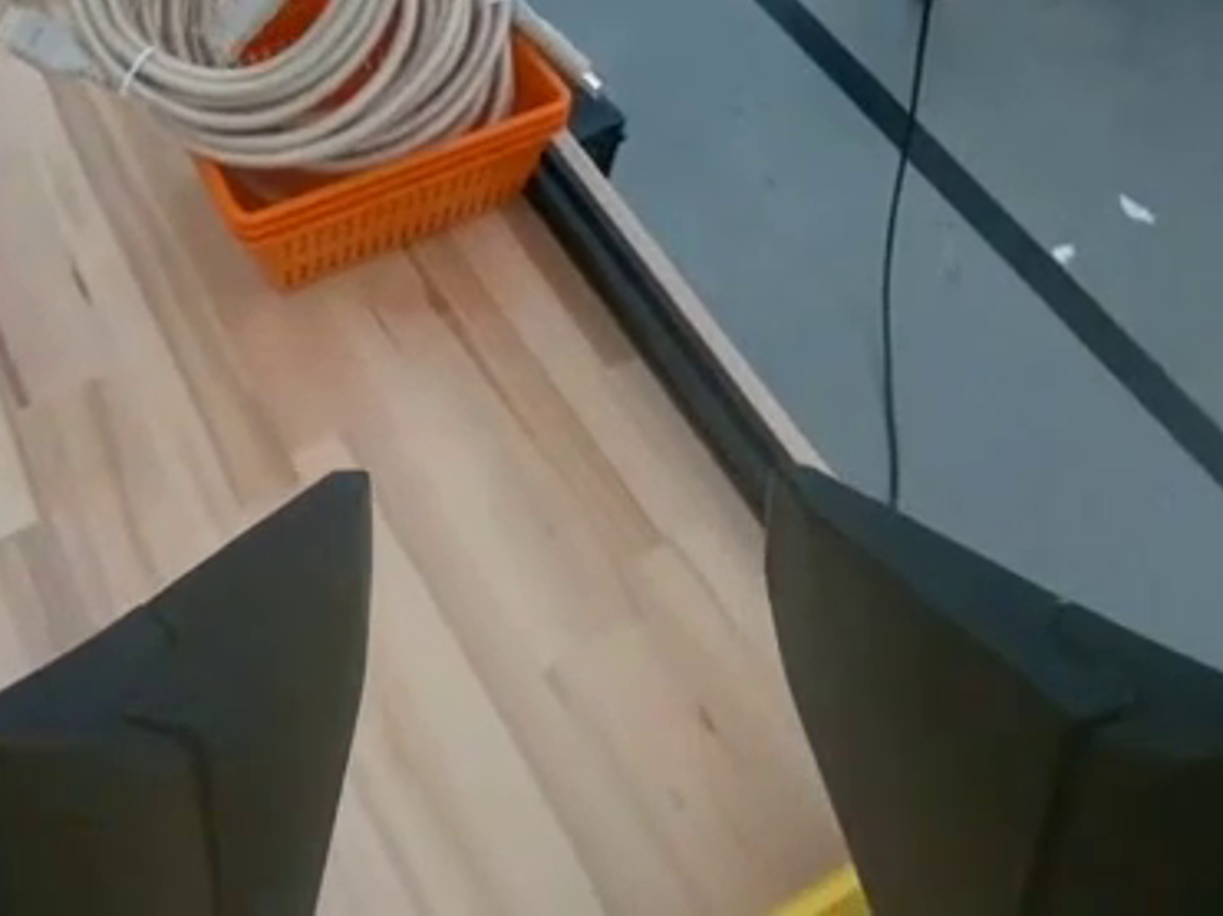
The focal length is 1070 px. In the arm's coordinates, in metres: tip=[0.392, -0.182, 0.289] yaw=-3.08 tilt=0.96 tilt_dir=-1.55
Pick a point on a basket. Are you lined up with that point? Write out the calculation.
Basket: pixel (390, 209)
Spot straight below the gripper: (460, 888)
Error right in the picture ≈ -0.035 m
Error up in the picture ≈ 0.251 m
Picture right, in the arm's axes = (cos(yaw), sin(yaw)) = (cos(-3.08), sin(-3.08)) = (-0.998, -0.062)
Picture up, in the arm's axes = (-sin(yaw), cos(yaw)) = (0.062, -0.998)
Move = error right × picture right + error up × picture up = -0.035 × (-0.998, -0.062) + 0.251 × (0.062, -0.998) = (0.050, -0.248) m
New position = tip + move = (0.392, -0.182) + (0.050, -0.248) = (0.442, -0.430) m
Length of the move = √(0.050² + (-0.248)²) = 0.253 m
Lined up (within 0.02 m)? 0.253 ≥ 0.02, so no
